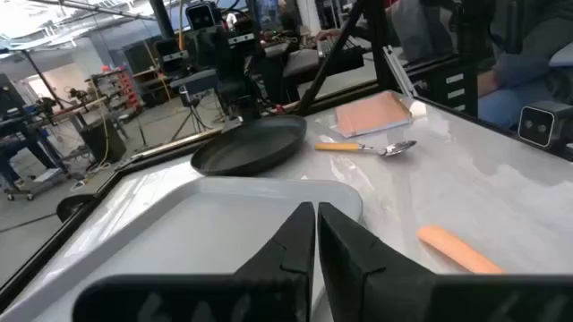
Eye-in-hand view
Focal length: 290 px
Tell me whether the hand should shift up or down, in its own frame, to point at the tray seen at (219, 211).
It's down in the gripper's frame.
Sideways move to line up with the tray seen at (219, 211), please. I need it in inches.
Best guess: 5.0 inches to the left.
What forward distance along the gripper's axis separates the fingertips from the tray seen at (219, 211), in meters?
Approximately 0.329 meters.
